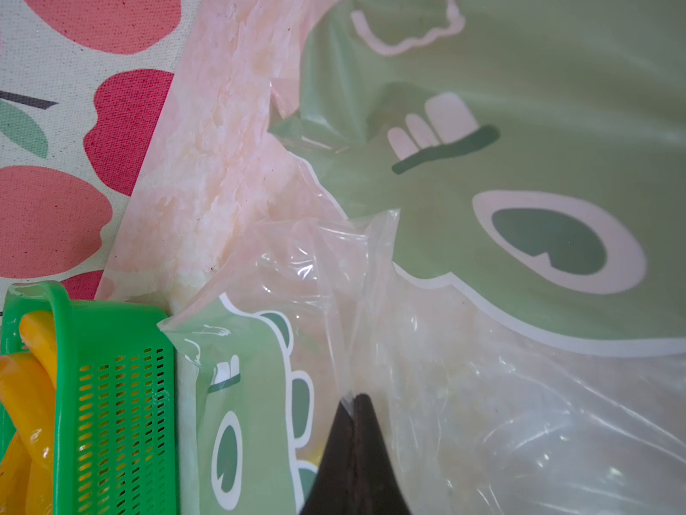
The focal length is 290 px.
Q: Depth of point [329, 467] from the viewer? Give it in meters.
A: Estimated at 0.067 meters.
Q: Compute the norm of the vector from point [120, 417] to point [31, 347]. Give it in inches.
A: About 4.7 inches, straight-line.
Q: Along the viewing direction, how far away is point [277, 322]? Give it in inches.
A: That's 7.6 inches.
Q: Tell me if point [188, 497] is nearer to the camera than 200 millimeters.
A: No.
